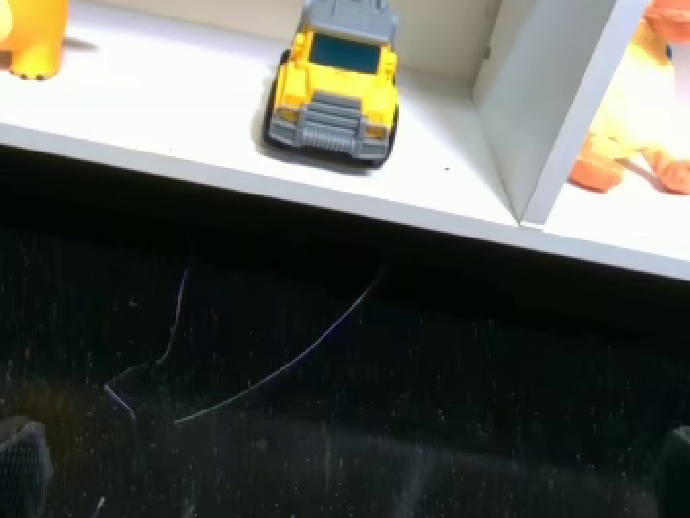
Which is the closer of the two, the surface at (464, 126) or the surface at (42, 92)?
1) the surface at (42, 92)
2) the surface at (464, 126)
1
